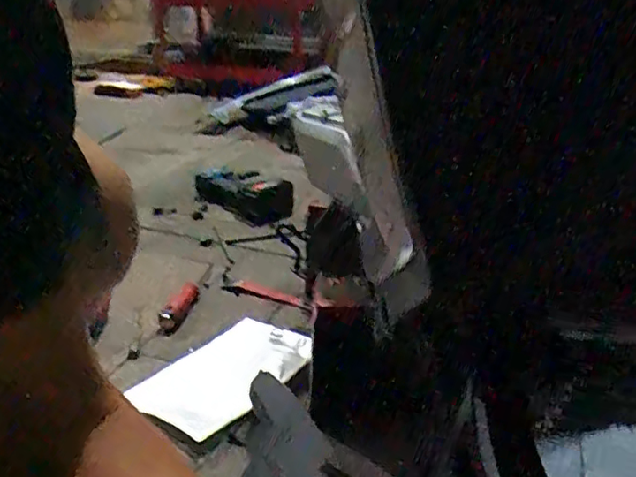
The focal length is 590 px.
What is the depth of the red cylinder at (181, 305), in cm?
94.0
